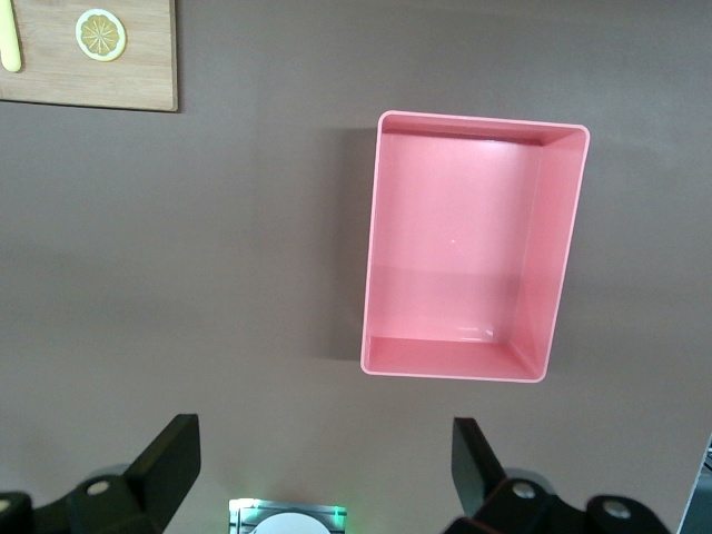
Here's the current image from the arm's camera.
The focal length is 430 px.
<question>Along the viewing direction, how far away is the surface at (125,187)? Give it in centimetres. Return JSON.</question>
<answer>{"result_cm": 58.8}</answer>
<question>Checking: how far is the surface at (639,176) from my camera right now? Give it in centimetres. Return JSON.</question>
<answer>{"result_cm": 58.9}</answer>
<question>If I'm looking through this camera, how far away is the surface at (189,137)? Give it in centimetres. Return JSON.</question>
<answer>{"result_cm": 57.3}</answer>
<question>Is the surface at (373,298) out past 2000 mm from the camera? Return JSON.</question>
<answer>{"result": false}</answer>
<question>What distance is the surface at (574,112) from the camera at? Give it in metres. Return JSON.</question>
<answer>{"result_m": 0.568}</answer>
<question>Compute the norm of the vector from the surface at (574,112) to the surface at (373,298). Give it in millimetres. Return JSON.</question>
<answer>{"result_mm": 371}</answer>
